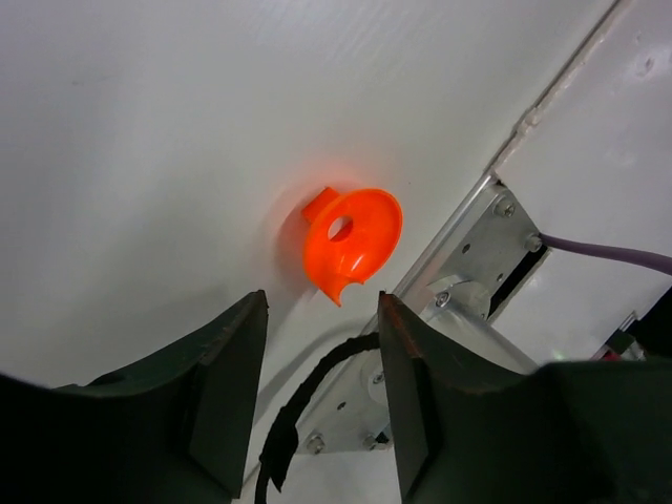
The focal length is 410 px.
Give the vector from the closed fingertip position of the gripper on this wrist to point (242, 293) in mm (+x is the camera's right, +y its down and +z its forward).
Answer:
(-34, -1, 22)

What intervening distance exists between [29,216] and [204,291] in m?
0.062

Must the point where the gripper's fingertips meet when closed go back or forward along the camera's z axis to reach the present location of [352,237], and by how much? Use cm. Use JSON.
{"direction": "forward", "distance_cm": 2.8}

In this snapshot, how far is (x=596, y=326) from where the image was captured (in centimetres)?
51.1

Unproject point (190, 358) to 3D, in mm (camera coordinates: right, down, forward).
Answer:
(-32, 23, 88)

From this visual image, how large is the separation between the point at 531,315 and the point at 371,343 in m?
0.214

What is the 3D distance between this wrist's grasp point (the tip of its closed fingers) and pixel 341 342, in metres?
0.087

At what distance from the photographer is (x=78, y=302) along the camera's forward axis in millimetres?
134

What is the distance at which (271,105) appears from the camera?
135 millimetres

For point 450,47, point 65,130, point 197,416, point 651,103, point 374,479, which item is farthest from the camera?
point 374,479

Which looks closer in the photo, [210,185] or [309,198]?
[210,185]

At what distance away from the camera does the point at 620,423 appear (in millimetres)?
31

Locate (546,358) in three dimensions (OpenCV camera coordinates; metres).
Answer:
(0.234, 0.120, 0.463)

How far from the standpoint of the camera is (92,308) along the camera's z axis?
138 millimetres

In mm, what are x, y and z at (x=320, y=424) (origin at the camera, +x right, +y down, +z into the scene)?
(-12, 103, 246)

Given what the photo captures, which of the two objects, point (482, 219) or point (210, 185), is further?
point (482, 219)

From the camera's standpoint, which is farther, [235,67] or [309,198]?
[309,198]

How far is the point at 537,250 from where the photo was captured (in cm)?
25.8

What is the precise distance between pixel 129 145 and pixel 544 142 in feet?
0.680

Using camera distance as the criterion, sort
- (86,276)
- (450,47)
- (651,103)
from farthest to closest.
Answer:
1. (651,103)
2. (450,47)
3. (86,276)

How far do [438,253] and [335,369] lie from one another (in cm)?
8.8

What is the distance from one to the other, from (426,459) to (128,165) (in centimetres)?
11.0

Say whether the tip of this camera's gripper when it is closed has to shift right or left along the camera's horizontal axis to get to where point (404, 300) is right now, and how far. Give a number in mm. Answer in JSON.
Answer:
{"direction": "right", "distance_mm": 43}

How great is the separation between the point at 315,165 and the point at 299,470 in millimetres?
213

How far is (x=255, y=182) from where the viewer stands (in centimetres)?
14.7

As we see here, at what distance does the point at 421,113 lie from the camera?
0.566 ft

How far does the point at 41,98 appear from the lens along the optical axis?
10.1 centimetres
